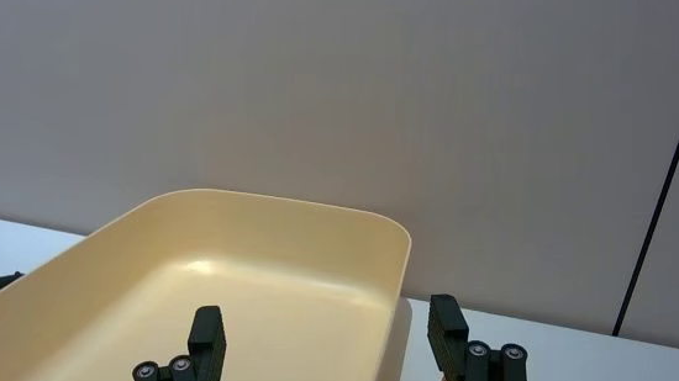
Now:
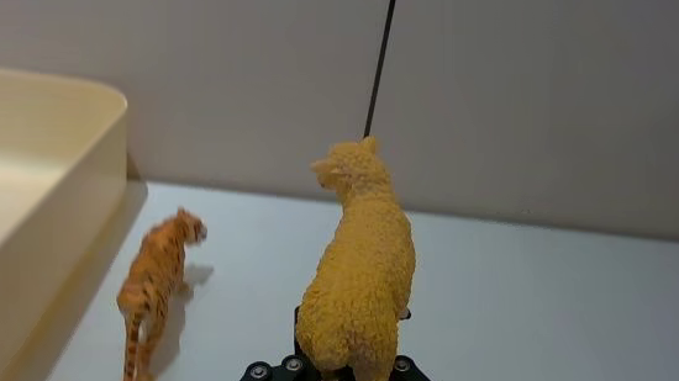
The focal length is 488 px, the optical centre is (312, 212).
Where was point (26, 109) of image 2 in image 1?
[314, 232]
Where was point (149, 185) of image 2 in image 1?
[409, 299]
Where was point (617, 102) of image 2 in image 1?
out of view
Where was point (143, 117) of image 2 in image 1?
[411, 242]
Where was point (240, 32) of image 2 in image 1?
[515, 174]
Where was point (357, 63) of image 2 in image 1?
[638, 203]
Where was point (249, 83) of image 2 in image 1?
[518, 217]
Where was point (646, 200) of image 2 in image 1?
out of view
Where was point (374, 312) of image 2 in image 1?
out of view
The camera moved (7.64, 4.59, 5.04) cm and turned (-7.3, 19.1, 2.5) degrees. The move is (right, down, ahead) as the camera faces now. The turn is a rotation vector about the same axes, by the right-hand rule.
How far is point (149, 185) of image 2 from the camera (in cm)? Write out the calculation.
Match in image 1: (409, 299)
Lens distortion: small
Corrected for the turn = (409, 299) rotated by (7.3, -19.1, -2.5) degrees = (247, 234)
Disparity in x = 247 - 149 = 98 px
Pixels from centre = 247 - 312 = -65 px
Depth = (focal length · move right - pixels from centre · move ahead) / disparity = (488 · 7.64 - (-65) · 5.04) / 98 = (3728.32 - (-327.6)) / 98 = 4055.92 / 98 = 41.4 cm
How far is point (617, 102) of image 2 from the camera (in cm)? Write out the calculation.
Match in image 1: out of view, so can't triangulate
Depth by eye ≈ 36.7 cm
